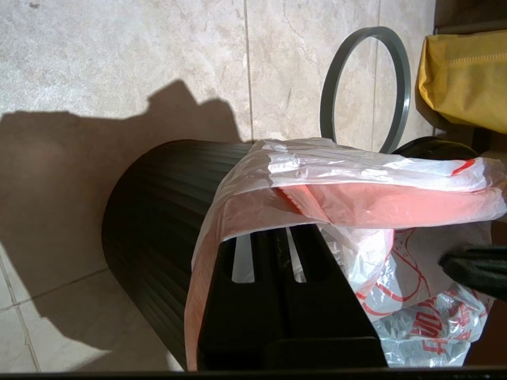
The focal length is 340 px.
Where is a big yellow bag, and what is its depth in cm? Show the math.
Location: (494, 73)
Edge pixels: (492, 32), (492, 129)
Apparent size = 129 - 32 = 97 px
Actual size ≈ 17.7 cm
Distance = focal length · actual size / apparent size = 340 · 17.7 / 97 = 62.0 cm
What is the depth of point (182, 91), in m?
0.373
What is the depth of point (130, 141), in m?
0.354
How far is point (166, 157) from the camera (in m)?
0.323
